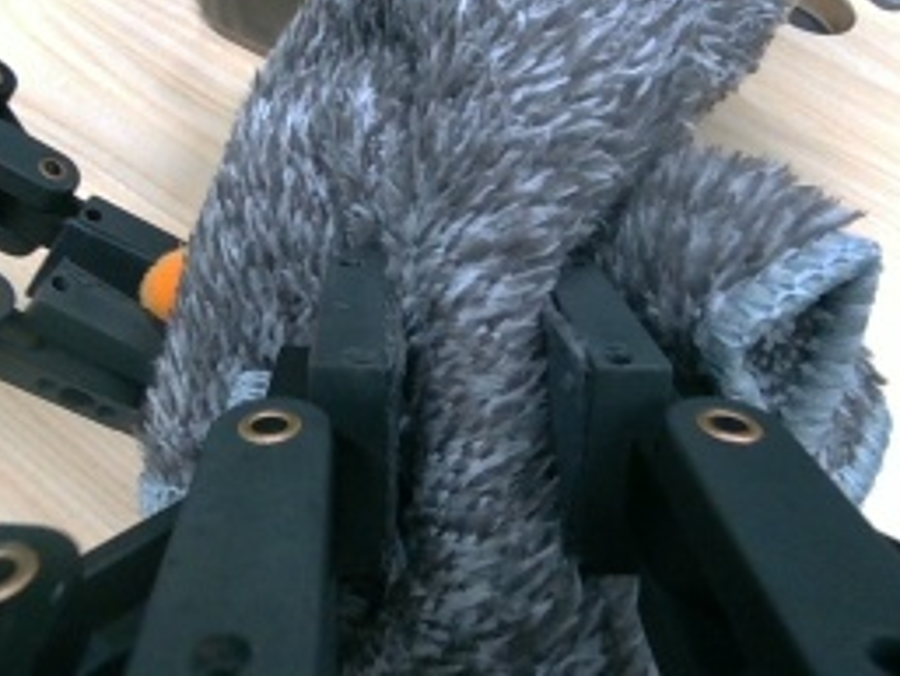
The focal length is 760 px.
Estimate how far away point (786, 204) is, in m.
0.09
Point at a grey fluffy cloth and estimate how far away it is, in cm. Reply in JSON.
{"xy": [492, 134], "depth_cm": 8.7}
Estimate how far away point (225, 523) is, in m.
0.06
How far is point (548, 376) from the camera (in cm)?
8.6
